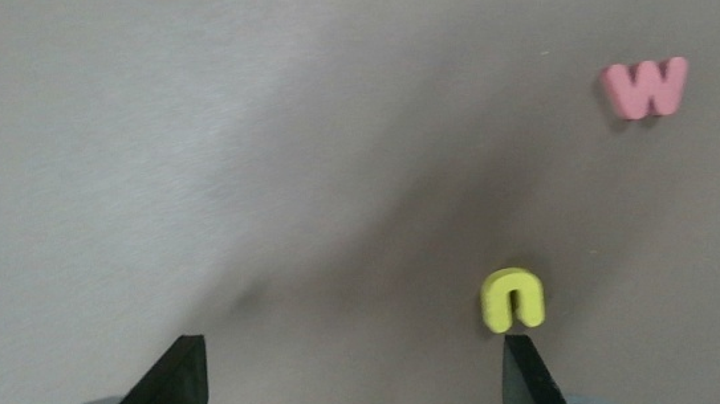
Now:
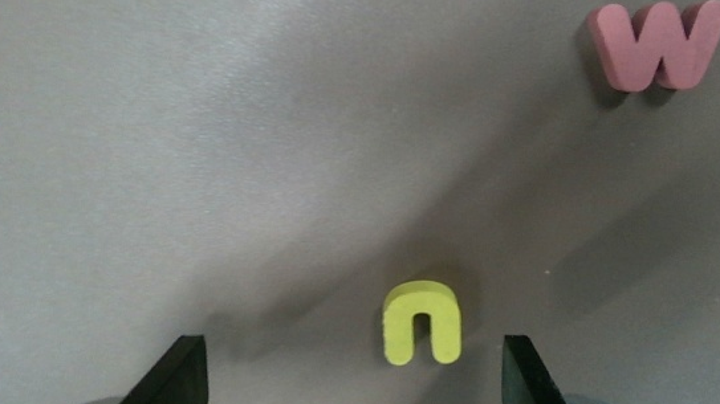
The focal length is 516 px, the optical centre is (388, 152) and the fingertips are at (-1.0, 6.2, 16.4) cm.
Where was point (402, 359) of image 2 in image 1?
[503, 326]
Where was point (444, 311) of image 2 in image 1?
[529, 288]
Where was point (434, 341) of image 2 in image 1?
[523, 310]
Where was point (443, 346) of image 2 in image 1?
[531, 313]
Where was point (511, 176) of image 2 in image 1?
[561, 184]
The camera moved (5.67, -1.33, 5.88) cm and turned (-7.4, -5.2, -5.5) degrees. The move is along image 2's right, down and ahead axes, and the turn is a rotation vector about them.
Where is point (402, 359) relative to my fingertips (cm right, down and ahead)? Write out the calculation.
Match in image 1: (503, 326)
Lens distortion: small
With the camera's turn undone = (503, 326) rotated by (7.4, 5.2, 5.5) degrees = (534, 270)
Shift in x = 534 - 402 = 132 px
Pixels from centre = 534 - 388 = 146 px
Depth = (focal length × move right - pixels from centre × move ahead) / shift = (516 × 5.67 - 146 × 5.88) / 132 = (2925.72 - 858.48) / 132 = 2067.24 / 132 = 15.7 cm
Right of the camera = (x - centre x) × depth / focal length = (402 - 388) × 15.7 / 516 = 0.4 cm
Down from the camera = (y - centre y) × depth / focal length = (359 - 152) × 15.7 / 516 = 6.3 cm
Offset = (right, down, depth) - fingertips = (0.4, 6.3, 15.7) - (-1.0, 6.2, 16.4) = (1.4, 0.1, -0.7) cm
Between the fingers? yes
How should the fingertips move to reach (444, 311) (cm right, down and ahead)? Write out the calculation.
Match in image 1: (529, 288)
Lens distortion: small
With the camera's turn undone = (529, 288) rotated by (7.4, 5.2, 5.5) degrees = (565, 237)
Shift in x = 565 - 444 = 121 px
Pixels from centre = 565 - 388 = 177 px
Depth = (focal length × move right - pixels from centre × move ahead) / shift = (516 × 5.67 - 177 × 5.88) / 121 = (2925.72 - 1040.76) / 121 = 1884.96 / 121 = 15.6 cm
Right of the camera = (x - centre x) × depth / focal length = (444 - 388) × 15.6 / 516 = 1.7 cm
Down from the camera = (y - centre y) × depth / focal length = (311 - 152) × 15.6 / 516 = 4.8 cm
Offset = (right, down, depth) - fingertips = (1.7, 4.8, 15.6) - (-1.0, 6.2, 16.4) = (2.7, -1.4, -0.8) cm
Between the fingers? maybe
